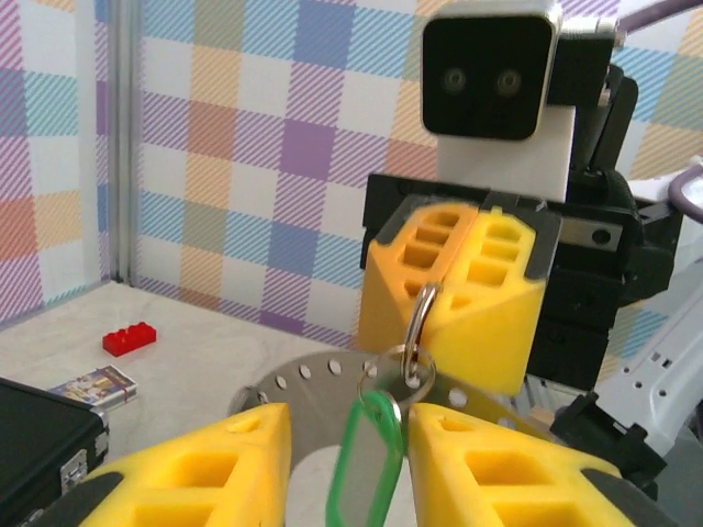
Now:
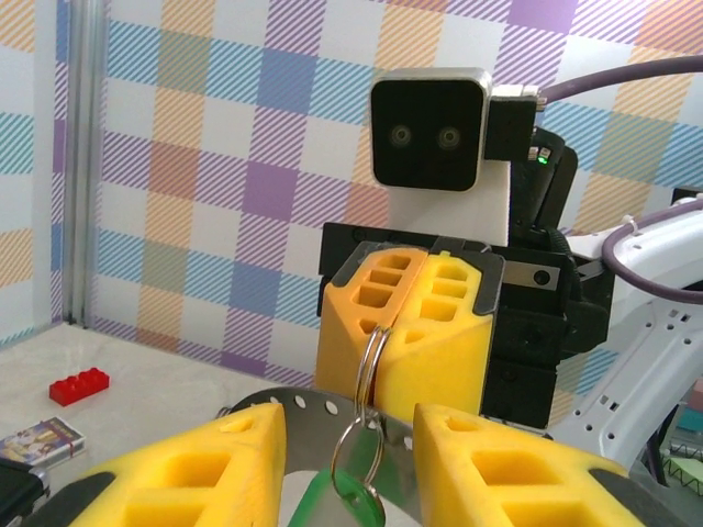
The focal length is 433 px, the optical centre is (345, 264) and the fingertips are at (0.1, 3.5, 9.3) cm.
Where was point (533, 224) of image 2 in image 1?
[587, 166]
